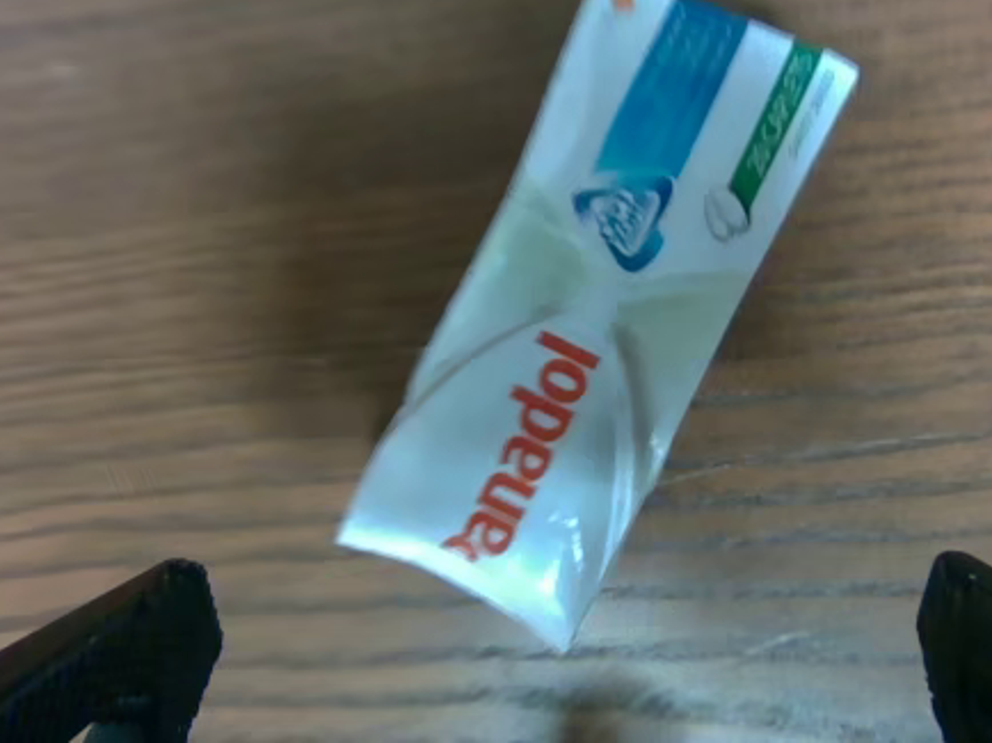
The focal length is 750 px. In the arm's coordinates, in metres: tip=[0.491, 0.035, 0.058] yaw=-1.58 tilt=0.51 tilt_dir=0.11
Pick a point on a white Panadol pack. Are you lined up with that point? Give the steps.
White Panadol pack: pixel (693, 101)
Spot straight below the gripper: (556, 532)
Error right in the picture: about 0.025 m
Error up in the picture: about 0.078 m
Picture right, in the arm's axes = (cos(yaw), sin(yaw)) = (cos(-1.58), sin(-1.58)) = (-0.009, -1.000)
Picture up, in the arm's axes = (-sin(yaw), cos(yaw)) = (1.000, -0.009)
Move = error right * picture right + error up * picture up = 0.025 * (-0.009, -1.000) + 0.078 * (1.000, -0.009) = (0.078, -0.026) m
Goal = tip + move = (0.491, 0.035) + (0.078, -0.026) = (0.569, 0.009) m
Length of the move = sqrt(0.078^2 + (-0.026)^2) = 0.082 m
Lined up (within 0.02 m)? 0.082 >= 0.02, so no
